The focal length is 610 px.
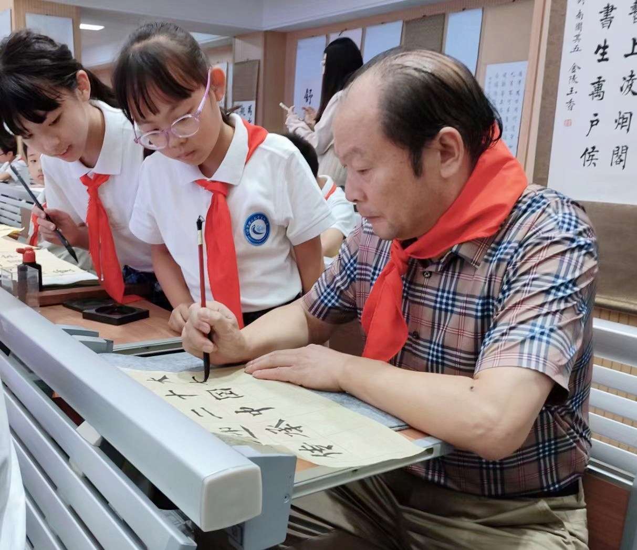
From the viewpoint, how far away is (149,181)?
1.51 m

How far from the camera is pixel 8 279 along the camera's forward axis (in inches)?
58.7

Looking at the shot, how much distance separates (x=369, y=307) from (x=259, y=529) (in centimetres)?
60

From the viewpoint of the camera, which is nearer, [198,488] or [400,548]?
[198,488]

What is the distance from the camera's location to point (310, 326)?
128 centimetres

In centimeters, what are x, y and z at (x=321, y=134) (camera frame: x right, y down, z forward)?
(2, -81, 348)

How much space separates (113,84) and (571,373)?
1070 millimetres

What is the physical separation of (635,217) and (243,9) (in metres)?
4.78

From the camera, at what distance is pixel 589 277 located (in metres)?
0.92

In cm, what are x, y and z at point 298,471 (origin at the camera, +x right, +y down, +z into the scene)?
(-2, 21, 65)

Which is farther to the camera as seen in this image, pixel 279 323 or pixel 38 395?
pixel 279 323

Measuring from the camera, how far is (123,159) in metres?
1.65

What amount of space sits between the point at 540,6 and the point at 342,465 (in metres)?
2.33

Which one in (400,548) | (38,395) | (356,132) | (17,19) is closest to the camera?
(38,395)

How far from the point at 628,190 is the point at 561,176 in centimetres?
27

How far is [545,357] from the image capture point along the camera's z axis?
832mm

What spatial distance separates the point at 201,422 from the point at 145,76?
0.76m

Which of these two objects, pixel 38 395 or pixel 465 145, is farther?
pixel 465 145

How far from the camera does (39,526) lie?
74 centimetres

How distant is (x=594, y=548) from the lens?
1.09 m

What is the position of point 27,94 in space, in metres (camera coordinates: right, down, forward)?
(-0.69, -0.42, 1.43)

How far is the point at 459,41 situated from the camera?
13.7 ft

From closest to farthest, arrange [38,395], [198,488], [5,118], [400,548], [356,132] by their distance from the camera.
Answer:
[198,488] → [38,395] → [356,132] → [400,548] → [5,118]
